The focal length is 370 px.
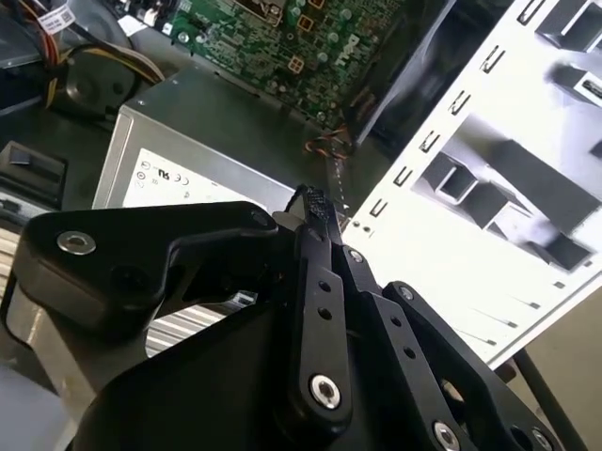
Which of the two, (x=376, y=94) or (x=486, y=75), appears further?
(x=376, y=94)

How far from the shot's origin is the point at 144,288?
0.225ft

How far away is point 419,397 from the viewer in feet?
0.226

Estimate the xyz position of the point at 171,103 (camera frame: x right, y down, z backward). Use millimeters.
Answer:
(-79, -74, -227)

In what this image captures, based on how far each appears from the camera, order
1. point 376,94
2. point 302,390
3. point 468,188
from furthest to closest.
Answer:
1. point 468,188
2. point 376,94
3. point 302,390

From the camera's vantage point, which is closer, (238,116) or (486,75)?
(486,75)

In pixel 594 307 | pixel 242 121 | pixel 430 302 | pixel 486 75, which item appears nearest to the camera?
pixel 486 75

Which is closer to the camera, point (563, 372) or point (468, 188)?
point (468, 188)

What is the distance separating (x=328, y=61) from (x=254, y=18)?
69mm

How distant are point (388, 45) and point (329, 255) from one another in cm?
18.7

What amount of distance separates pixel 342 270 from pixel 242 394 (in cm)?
5.9

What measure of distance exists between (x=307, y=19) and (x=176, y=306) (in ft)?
0.896

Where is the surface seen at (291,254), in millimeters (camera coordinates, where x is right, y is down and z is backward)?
(-3, 9, -110)

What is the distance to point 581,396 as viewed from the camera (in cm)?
192.8

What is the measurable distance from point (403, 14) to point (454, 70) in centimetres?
9.2

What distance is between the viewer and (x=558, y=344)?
1.718 metres

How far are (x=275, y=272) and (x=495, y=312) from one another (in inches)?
18.45

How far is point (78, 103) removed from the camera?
1.124ft

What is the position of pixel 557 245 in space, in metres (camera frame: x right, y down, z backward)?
(0.288, 0.023, -0.413)

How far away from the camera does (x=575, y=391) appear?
190.8cm

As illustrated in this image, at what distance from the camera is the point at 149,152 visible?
208mm

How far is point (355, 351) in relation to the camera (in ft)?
0.284

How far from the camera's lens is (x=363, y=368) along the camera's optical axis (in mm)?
82
